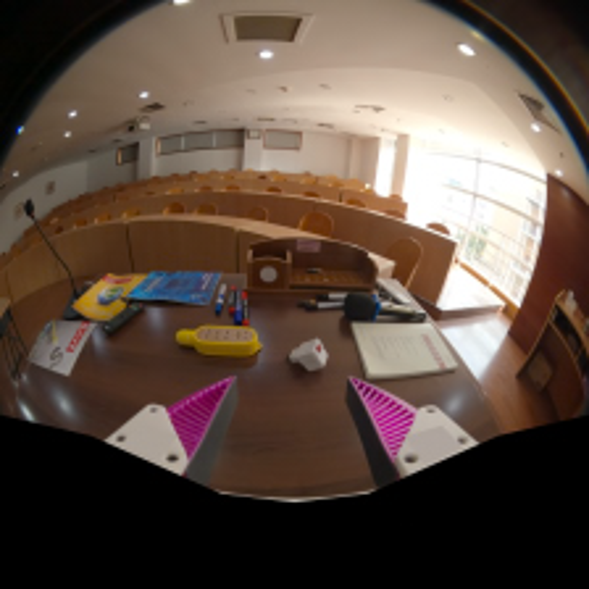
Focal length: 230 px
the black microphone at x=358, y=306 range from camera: 59 cm
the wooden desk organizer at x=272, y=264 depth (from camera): 66 cm
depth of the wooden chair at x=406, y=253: 197 cm
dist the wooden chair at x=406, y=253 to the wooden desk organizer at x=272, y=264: 175 cm
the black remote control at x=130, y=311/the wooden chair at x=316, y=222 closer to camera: the black remote control
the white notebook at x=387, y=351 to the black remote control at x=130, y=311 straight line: 68 cm
